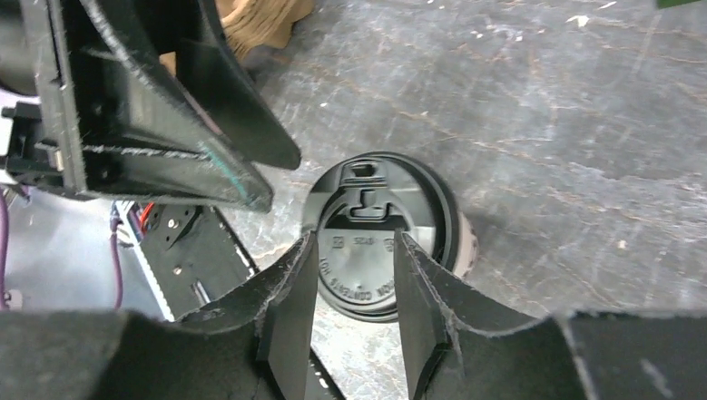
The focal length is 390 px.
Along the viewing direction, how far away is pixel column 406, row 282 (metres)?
0.108
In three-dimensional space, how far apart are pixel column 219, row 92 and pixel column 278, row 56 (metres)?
0.229
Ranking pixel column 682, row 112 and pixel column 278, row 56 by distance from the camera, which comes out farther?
pixel column 278, row 56
